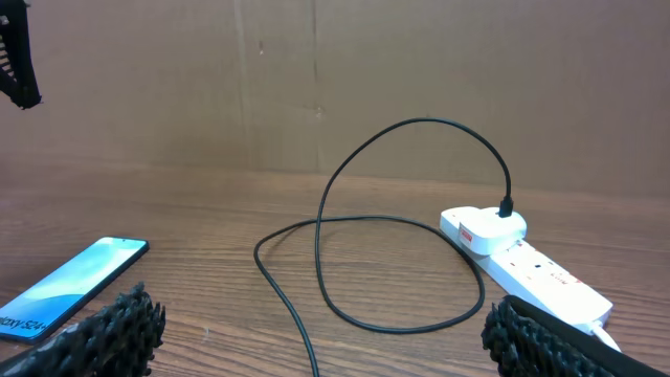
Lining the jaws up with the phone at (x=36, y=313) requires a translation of 30 centimeters to the left and 18 centimeters down.
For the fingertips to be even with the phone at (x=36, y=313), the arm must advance 18 centimeters.
